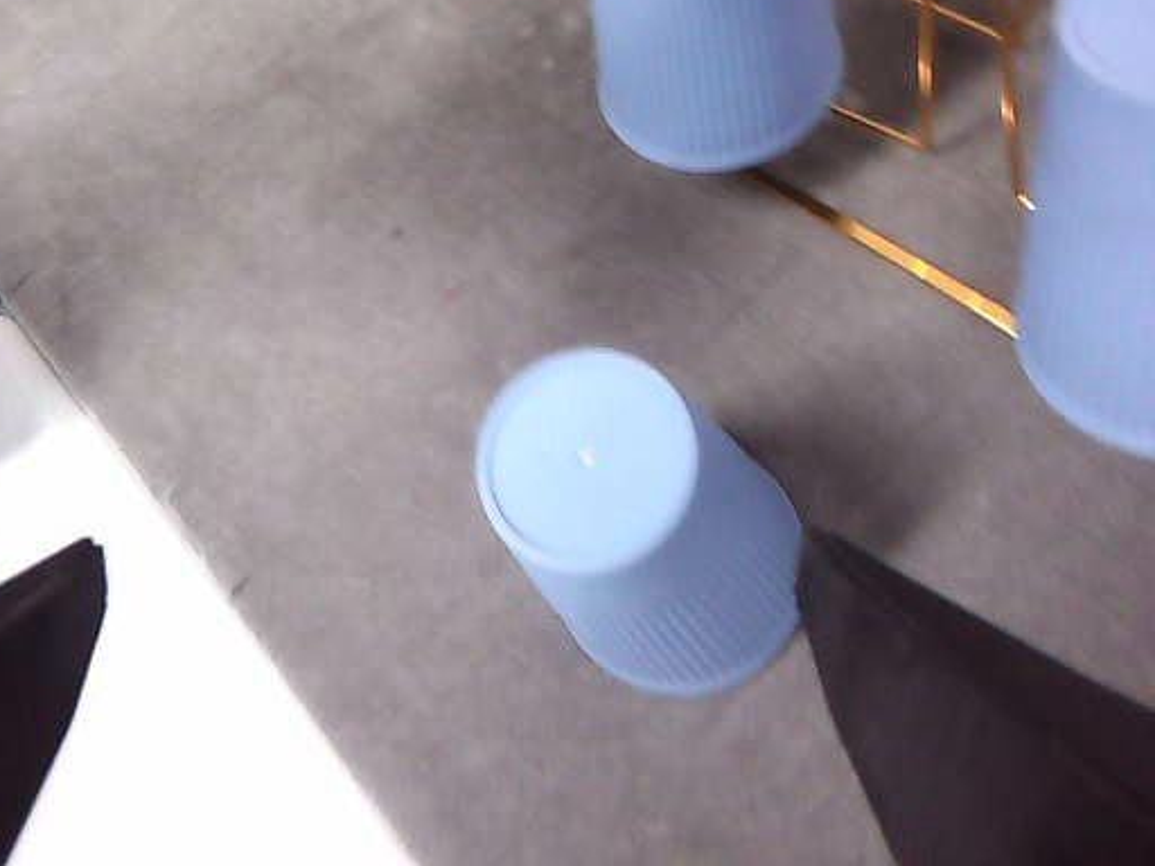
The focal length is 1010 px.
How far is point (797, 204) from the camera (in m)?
0.37
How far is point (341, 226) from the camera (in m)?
0.46
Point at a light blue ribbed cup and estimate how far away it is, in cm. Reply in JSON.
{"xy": [650, 533], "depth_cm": 23.8}
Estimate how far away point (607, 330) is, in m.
0.38
